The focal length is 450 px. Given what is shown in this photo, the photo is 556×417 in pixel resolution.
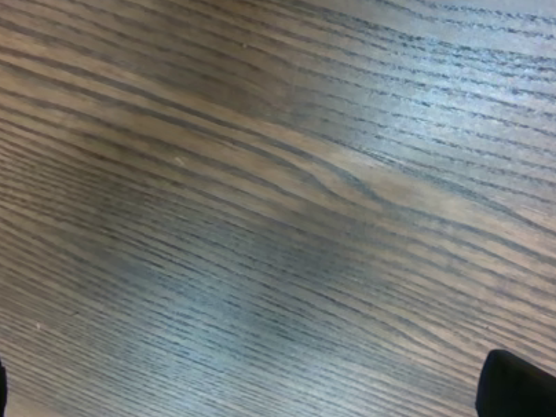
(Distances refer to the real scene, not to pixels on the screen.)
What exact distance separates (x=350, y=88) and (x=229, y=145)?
4.7cm

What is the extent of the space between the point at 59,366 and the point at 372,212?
157 mm

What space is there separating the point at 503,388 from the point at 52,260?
0.170 metres

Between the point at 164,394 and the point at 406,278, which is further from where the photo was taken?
the point at 164,394

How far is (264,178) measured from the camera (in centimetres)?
16.9

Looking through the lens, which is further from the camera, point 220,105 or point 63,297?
point 63,297

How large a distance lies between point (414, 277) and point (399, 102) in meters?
0.066

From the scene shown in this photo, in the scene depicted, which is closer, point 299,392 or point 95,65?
point 95,65

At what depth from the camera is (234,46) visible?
15.8 cm

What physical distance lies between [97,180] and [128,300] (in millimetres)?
53

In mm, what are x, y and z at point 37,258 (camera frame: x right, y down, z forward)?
(-104, 21, 183)

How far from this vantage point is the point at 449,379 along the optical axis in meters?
0.187

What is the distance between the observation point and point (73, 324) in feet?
0.626

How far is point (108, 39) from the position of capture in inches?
6.25

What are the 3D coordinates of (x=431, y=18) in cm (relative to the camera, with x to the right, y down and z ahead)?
(5.0, -6.2, 15.3)

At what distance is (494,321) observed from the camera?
179 millimetres

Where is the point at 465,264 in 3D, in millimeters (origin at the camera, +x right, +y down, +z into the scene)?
(70, 21, 174)

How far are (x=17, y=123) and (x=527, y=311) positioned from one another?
0.211m

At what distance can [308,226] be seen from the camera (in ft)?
0.569

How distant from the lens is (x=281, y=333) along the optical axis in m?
0.186

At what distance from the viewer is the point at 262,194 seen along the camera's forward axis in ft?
0.561
